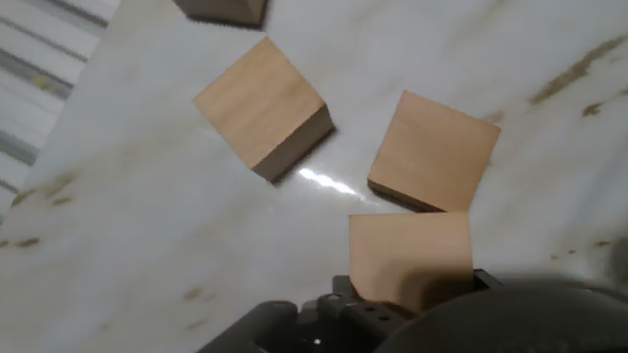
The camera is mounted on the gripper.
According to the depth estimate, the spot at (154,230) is 11.4 inches from the camera.
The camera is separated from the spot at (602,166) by 10.5 inches.
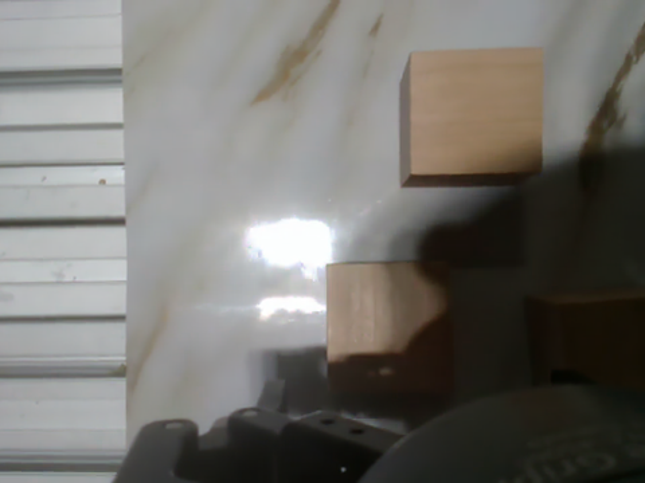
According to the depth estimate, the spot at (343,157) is 11.3 inches from the camera.
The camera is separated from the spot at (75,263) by 11.5 inches.
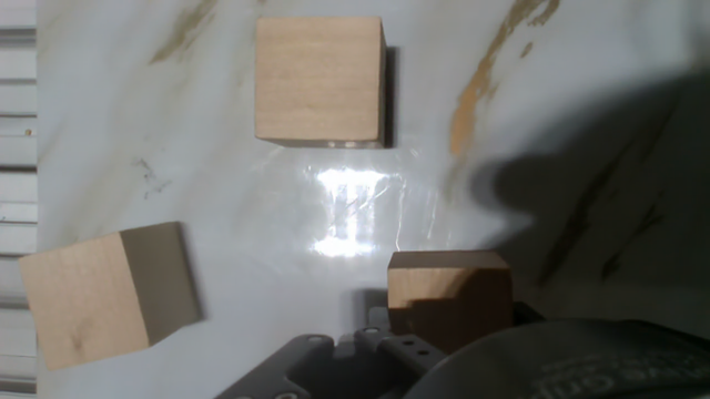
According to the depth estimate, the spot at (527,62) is 9.3 inches from the camera.
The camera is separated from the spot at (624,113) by 9.2 inches.
